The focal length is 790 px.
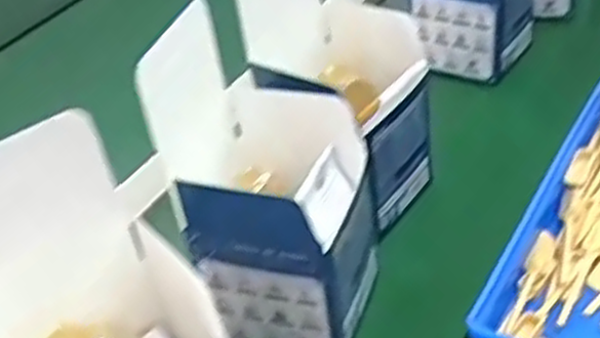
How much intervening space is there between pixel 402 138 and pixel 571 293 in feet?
0.455

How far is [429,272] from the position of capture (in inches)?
19.91

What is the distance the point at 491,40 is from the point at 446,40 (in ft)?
0.127

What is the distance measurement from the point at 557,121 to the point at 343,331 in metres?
0.357

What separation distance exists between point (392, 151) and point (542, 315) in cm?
13.4

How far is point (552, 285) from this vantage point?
1.444 ft

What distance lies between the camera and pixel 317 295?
0.407 m

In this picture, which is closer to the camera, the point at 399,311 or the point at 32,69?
the point at 399,311

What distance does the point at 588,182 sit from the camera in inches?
19.00

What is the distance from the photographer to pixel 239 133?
1.534ft

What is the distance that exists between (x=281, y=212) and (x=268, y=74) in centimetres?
12.3

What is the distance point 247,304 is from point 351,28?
0.199 metres

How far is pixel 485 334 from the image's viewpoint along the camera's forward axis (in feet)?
1.264

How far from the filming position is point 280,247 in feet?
1.282

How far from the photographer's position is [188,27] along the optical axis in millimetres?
409

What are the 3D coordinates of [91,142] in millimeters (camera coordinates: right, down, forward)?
(-90, -11, 346)

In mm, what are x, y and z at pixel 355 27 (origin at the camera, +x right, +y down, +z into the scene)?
(36, -93, 520)

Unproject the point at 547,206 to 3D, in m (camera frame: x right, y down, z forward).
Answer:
(0.148, 0.022, 0.470)

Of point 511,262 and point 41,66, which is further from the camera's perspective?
point 41,66

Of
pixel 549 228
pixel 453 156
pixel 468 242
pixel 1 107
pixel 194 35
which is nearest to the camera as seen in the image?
pixel 194 35

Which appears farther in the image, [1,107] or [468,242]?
[1,107]

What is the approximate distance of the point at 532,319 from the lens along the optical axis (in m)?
0.422

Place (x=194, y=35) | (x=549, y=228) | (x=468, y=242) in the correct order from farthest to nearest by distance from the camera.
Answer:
(x=468, y=242) > (x=549, y=228) > (x=194, y=35)
